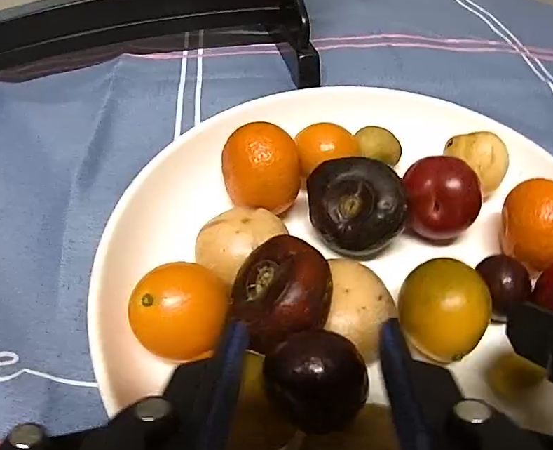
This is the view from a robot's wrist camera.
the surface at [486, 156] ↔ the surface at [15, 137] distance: 0.30 m.
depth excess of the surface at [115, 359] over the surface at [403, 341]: 0.03 m.
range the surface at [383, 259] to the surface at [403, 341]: 0.10 m.
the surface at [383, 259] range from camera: 0.20 m.
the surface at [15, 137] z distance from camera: 0.26 m.
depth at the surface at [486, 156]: 0.20 m.
